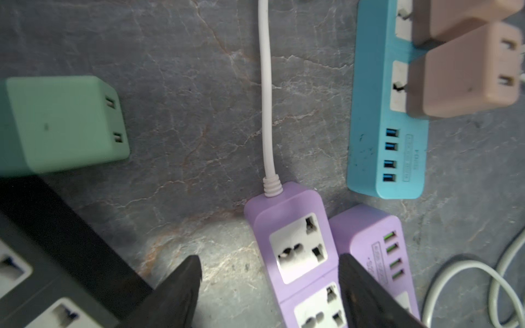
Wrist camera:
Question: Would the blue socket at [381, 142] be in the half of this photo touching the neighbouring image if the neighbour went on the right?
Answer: Yes.

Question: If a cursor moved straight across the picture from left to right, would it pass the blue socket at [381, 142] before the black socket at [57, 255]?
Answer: No.

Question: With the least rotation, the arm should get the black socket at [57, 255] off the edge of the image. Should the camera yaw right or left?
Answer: Right.

